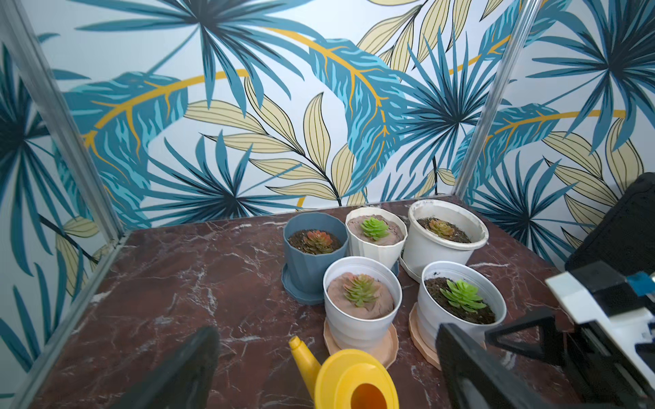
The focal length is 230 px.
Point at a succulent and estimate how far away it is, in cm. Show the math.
Pixel: (462, 296)
Edge pixels: (458, 307), (470, 284)
Apparent span = sqrt((470 - 458)^2 + (307 - 284)^2) = 26 px
Actual span ≈ 4.3 cm
Depth = focal length * actual span / apparent span = 230 * 4.3 / 26 = 38.0 cm
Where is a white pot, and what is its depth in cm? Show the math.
Pixel: (355, 333)
Edge pixels: (324, 304), (400, 304)
Apparent span = 400 - 324 = 76 px
Actual span ≈ 12.1 cm
Depth = focal length * actual span / apparent span = 230 * 12.1 / 76 = 36.6 cm
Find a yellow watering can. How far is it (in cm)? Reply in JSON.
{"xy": [351, 382], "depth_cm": 26.7}
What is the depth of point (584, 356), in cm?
23.5
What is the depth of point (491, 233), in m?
0.749
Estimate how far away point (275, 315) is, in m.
0.456
